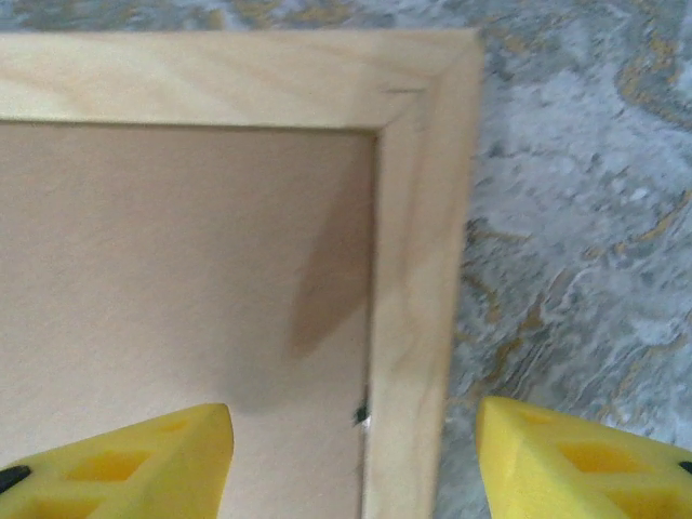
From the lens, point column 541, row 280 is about 3 inches away.
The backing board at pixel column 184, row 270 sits 4 inches from the camera.
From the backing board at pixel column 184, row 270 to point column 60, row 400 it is 2 inches.
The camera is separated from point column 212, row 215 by 3 inches.
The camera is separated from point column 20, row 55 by 3 inches.
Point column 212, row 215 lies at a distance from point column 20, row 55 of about 2 inches.
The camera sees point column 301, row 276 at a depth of 4 inches.
